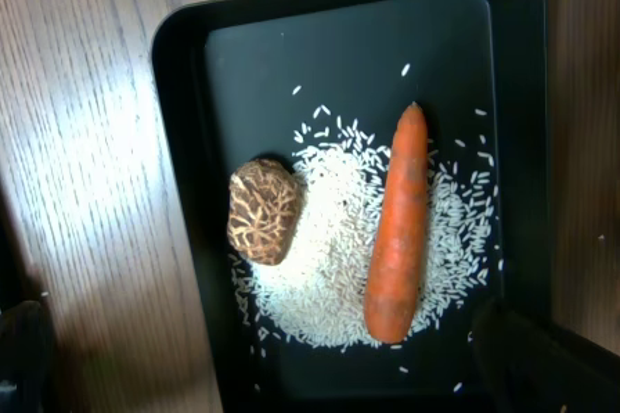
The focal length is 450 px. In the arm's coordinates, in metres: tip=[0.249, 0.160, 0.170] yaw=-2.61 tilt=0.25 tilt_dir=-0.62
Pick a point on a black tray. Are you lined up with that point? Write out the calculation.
Black tray: at (446, 15)
Spot straight below the gripper: (293, 156)
Gap right in the image ~ 0.079 m
Gap up in the image ~ 0.079 m
Image right, in the arm's axes = (cos(yaw), sin(yaw)) = (cos(-2.61), sin(-2.61)) = (-0.862, -0.507)
Image up, in the arm's axes = (-sin(yaw), cos(yaw)) = (0.507, -0.862)
Move = gap right * image right + gap up * image up = 0.079 * (-0.862, -0.507) + 0.079 * (0.507, -0.862) = (-0.028, -0.108) m
Target = tip + move = (0.249, 0.160) + (-0.028, -0.108) = (0.221, 0.052) m
Distance to move = sqrt((-0.028)**2 + (-0.108)**2) = 0.112 m
Lined up (within 0.02 m)? 0.112 >= 0.02, so no
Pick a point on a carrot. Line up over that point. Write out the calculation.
Carrot: at (396, 259)
Spot straight below the gripper: (293, 156)
Gap right in the image ~ 0.060 m
Gap up in the image ~ -0.052 m
Image right, in the arm's axes = (cos(yaw), sin(yaw)) = (cos(-2.61), sin(-2.61)) = (-0.862, -0.507)
Image up, in the arm's axes = (-sin(yaw), cos(yaw)) = (0.507, -0.862)
Move = gap right * image right + gap up * image up = 0.060 * (-0.862, -0.507) + (-0.052) * (0.507, -0.862) = (-0.078, 0.014) m
Target = tip + move = (0.249, 0.160) + (-0.078, 0.014) = (0.171, 0.174) m
Distance to move = sqrt((-0.078)**2 + 0.014**2) = 0.079 m
Already lined up (within 0.02 m)? 0.079 >= 0.02, so no
